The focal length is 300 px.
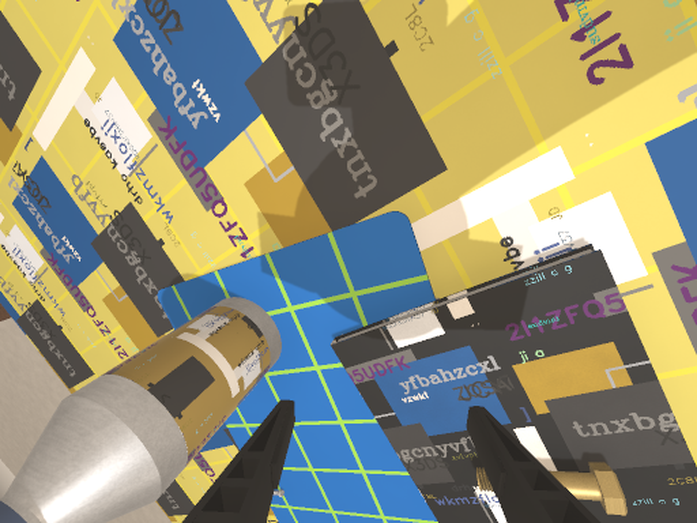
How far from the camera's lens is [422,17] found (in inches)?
5.21

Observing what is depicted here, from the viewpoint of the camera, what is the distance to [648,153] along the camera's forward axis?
0.123 meters

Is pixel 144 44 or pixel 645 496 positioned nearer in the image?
pixel 645 496

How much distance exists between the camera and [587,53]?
0.391 feet

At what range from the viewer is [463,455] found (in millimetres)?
187

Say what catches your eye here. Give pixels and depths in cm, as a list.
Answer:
- bolt [583, 486]: 15.2 cm
- bottle [143, 420]: 12.9 cm
- book [534, 380]: 15.6 cm

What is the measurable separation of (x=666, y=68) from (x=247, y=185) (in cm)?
20.3

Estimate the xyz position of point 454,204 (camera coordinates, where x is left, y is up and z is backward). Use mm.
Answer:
(-55, 29, -153)

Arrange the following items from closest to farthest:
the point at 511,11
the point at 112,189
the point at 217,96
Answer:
the point at 511,11 → the point at 217,96 → the point at 112,189

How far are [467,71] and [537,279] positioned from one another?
0.101m

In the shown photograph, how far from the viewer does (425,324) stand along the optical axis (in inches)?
6.54

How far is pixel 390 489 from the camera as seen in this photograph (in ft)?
0.765

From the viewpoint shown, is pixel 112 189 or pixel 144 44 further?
pixel 112 189

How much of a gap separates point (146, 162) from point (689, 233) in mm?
307

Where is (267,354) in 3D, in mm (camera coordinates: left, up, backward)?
(56, -64, -203)

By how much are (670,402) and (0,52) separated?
485mm

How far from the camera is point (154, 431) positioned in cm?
13.0

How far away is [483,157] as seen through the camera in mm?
142
